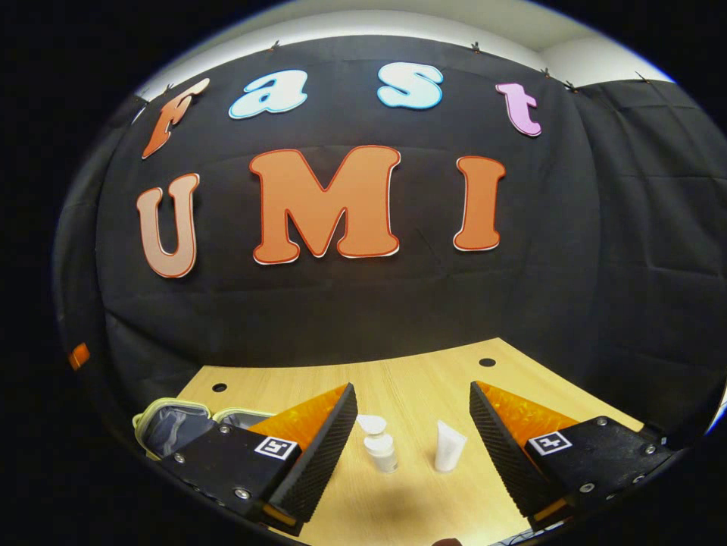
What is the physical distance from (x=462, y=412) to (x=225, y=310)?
2.234 feet

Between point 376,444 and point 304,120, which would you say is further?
point 304,120

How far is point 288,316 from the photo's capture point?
0.63 meters

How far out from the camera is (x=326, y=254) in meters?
0.58

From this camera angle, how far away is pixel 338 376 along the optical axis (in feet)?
2.16

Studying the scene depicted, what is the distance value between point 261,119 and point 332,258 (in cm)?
45.5

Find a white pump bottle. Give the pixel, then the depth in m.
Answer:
(379, 447), 0.271 m

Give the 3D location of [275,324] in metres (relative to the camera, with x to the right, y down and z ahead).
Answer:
(-0.252, 0.158, 0.637)

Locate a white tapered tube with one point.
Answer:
[447, 447]

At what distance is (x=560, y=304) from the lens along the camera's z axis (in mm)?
683

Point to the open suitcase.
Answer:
[170, 428]

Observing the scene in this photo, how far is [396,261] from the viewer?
609mm

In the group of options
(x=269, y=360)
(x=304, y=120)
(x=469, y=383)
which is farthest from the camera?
(x=269, y=360)

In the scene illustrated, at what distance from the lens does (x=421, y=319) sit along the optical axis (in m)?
0.68

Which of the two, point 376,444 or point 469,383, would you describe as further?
point 469,383

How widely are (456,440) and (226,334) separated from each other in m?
0.67

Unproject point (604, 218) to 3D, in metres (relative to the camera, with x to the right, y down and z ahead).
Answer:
(0.907, -0.257, 0.559)

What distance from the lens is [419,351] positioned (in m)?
0.72

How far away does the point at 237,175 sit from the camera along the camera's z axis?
1.590 feet

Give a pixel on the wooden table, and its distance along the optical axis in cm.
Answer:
(419, 379), 60.0 cm

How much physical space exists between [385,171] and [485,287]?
484mm
